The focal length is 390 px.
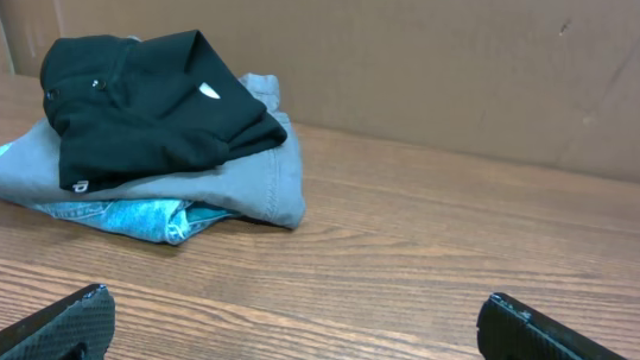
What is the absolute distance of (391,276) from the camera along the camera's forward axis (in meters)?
0.36

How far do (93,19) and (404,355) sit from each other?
0.62 meters

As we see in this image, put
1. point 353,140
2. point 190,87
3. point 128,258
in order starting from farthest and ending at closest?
1. point 353,140
2. point 190,87
3. point 128,258

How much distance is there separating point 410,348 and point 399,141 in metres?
0.38

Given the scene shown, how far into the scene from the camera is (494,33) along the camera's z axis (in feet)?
1.70

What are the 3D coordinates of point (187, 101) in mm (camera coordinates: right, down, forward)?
(-130, -76, 368)

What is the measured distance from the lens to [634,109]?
57.0 centimetres

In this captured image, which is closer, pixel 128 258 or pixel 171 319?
pixel 171 319

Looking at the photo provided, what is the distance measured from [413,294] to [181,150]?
237 millimetres

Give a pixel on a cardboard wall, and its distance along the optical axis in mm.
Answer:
[394, 38], 532 mm

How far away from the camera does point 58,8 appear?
0.56 m

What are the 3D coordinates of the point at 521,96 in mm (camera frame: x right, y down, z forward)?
(291, -120, 567)

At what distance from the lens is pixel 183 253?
33.5 centimetres

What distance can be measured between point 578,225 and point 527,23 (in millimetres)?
265

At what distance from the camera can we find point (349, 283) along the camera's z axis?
0.34 meters

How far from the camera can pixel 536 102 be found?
22.52 inches

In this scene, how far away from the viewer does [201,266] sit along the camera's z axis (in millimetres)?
327

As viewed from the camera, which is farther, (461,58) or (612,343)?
(461,58)
